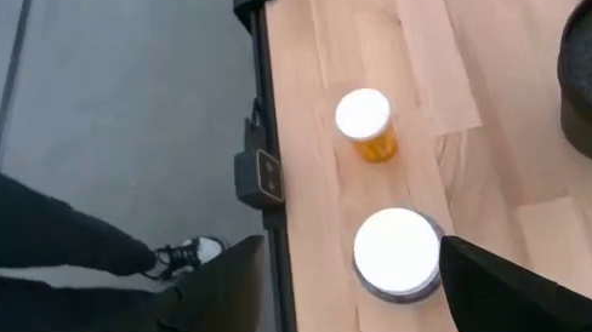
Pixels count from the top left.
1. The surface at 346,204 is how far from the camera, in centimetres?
36.8
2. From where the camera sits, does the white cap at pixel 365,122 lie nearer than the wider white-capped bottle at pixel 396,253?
Nope.
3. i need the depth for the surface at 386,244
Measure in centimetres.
22.9
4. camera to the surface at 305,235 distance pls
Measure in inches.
14.7
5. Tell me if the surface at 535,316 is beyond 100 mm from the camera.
Nope.
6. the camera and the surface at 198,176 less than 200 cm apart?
Yep.
